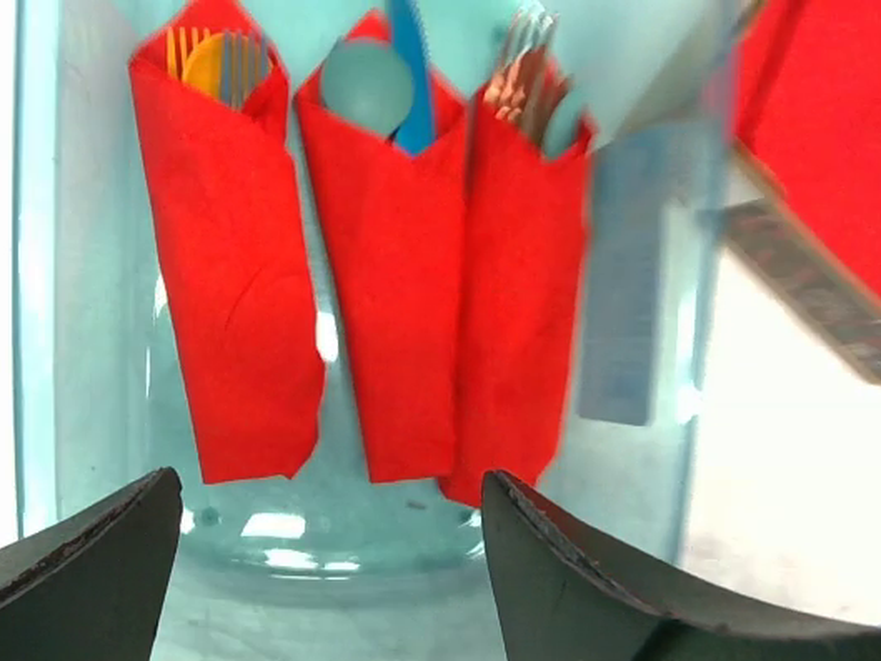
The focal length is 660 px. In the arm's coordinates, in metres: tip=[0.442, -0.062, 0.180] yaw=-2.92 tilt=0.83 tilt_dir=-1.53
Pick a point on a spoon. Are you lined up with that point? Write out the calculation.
Spoon: at (367, 84)
Spot straight below the gripper: (288, 422)
Gap right in the image ≈ 0.036 m
Gap up in the image ≈ 0.149 m
Image right, in the arm's axes = (cos(yaw), sin(yaw)) = (cos(-2.92), sin(-2.92)) = (-0.976, -0.220)
Image up, in the arm's axes = (-sin(yaw), cos(yaw)) = (0.220, -0.976)
Move = gap right × image right + gap up × image up = 0.036 × (-0.976, -0.220) + 0.149 × (0.220, -0.976) = (-0.002, -0.153) m
New position = tip + move = (0.442, -0.062) + (-0.002, -0.153) = (0.440, -0.215) m
Distance to move = √((-0.002)² + (-0.153)²) = 0.153 m
Lined up (within 0.02 m)? 0.153 ≥ 0.02, so no
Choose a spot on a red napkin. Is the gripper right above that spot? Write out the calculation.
Red napkin: at (219, 167)
Spot straight below the gripper: (288, 422)
Gap right in the image ≈ -0.029 m
Gap up in the image ≈ 0.105 m
Image right, in the arm's axes = (cos(yaw), sin(yaw)) = (cos(-2.92), sin(-2.92)) = (-0.976, -0.220)
Image up, in the arm's axes = (-sin(yaw), cos(yaw)) = (0.220, -0.976)
Move = gap right × image right + gap up × image up = -0.029 × (-0.976, -0.220) + 0.105 × (0.220, -0.976) = (0.051, -0.096) m
New position = tip + move = (0.442, -0.062) + (0.051, -0.096) = (0.493, -0.158) m
Distance to move = √(0.051² + (-0.096)²) = 0.109 m
Lined up (within 0.02 m)? 0.109 ≥ 0.02, so no
